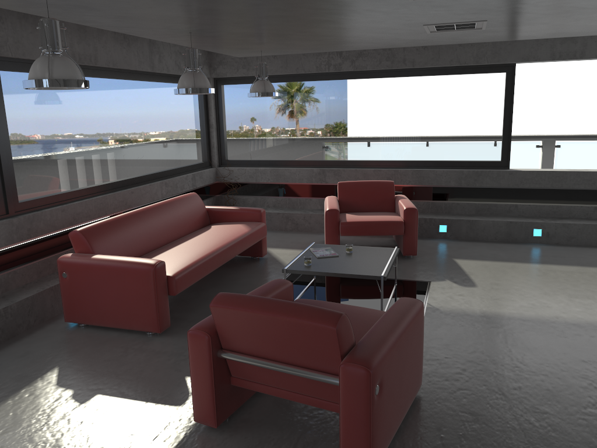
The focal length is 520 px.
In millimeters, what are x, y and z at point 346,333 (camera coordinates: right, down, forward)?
(246, 570, 2681)

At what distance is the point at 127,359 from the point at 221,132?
5440 mm

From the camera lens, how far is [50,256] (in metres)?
5.39

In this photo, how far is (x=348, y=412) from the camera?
8.66 feet

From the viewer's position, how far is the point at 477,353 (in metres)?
4.07

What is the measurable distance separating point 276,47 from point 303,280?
9.21 ft

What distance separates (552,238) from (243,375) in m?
5.58

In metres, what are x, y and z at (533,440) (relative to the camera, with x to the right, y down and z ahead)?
(1.36, 1.25, 3.00)

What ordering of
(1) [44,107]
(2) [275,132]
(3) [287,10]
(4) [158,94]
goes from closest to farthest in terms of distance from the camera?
(3) [287,10]
(1) [44,107]
(4) [158,94]
(2) [275,132]

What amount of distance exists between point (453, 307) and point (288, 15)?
120 inches

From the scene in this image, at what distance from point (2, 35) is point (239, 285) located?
333 cm

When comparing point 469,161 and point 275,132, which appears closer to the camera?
point 469,161

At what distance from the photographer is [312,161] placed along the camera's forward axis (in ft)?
27.8

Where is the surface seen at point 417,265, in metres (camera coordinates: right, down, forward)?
(1.47, 0.51, 6.36)

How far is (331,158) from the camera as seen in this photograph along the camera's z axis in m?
8.43

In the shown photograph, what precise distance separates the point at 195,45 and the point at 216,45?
24cm

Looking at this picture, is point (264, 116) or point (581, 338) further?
point (264, 116)

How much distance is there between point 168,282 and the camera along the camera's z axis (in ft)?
15.0

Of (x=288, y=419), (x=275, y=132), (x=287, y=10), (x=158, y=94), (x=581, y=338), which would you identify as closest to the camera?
(x=288, y=419)

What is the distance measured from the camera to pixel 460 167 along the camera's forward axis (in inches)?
306

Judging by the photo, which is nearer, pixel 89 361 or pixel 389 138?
pixel 89 361

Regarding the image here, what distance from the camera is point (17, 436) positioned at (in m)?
3.16

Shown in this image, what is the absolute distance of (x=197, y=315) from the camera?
16.3ft
